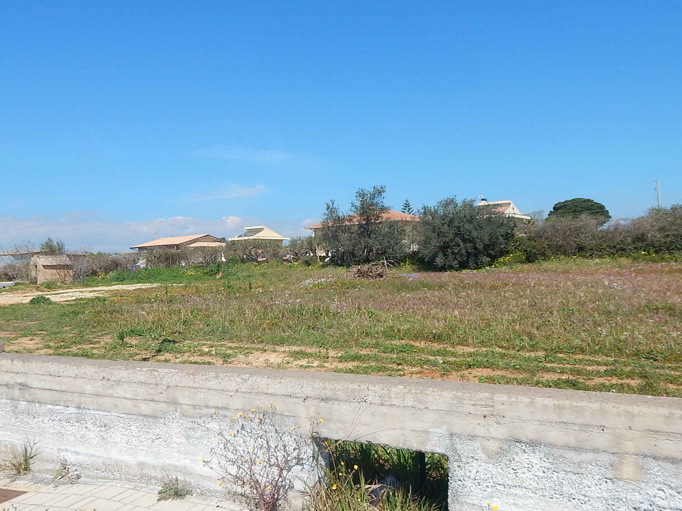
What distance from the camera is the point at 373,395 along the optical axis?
313 centimetres

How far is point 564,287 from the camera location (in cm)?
1086

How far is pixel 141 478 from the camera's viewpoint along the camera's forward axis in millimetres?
3902

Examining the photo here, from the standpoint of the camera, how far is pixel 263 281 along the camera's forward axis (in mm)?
20010

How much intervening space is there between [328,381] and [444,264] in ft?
67.0

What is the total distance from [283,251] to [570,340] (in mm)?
30806

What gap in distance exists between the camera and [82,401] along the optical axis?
13.4 feet

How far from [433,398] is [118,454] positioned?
2.72 meters

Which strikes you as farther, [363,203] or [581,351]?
[363,203]

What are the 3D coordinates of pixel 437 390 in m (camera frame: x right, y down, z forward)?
(0.60, 0.84, 2.95)

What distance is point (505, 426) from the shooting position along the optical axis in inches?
109

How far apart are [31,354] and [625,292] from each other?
10361 mm

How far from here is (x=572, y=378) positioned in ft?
15.1

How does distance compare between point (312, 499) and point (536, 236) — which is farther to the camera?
point (536, 236)

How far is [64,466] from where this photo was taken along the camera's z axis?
419 centimetres

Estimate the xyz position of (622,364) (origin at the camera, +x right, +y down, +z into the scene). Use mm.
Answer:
(3003, 1168, 5027)

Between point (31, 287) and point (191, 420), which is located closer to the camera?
point (191, 420)

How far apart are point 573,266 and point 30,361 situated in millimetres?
18563

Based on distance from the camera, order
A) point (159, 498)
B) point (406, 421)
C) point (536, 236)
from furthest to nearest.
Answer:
point (536, 236) → point (159, 498) → point (406, 421)

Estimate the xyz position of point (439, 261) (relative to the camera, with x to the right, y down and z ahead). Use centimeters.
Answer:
(478, 28, 2303)

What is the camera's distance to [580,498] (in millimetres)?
2626

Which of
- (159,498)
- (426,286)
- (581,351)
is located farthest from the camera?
(426,286)

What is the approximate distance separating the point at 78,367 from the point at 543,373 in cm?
434
